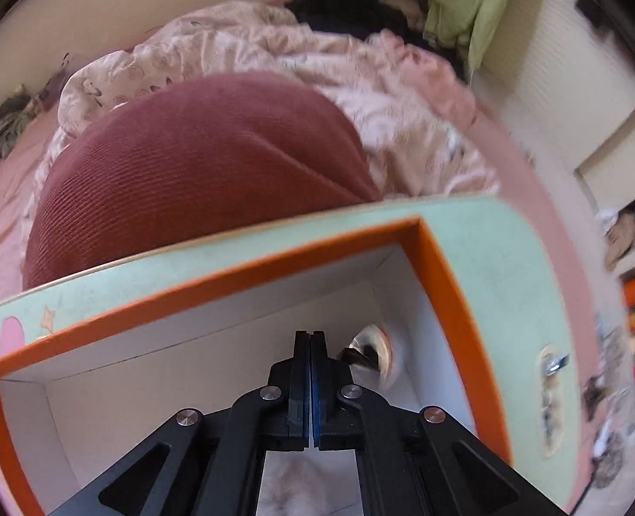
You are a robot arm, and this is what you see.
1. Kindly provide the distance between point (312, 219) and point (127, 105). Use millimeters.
About 182 mm
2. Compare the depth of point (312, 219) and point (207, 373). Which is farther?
Point (312, 219)
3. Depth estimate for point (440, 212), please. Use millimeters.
About 178 mm
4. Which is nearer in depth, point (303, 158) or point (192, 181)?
Point (192, 181)
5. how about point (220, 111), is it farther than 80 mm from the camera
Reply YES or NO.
YES
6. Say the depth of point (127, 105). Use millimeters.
About 147 mm
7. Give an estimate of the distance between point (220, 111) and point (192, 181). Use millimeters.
About 53 mm
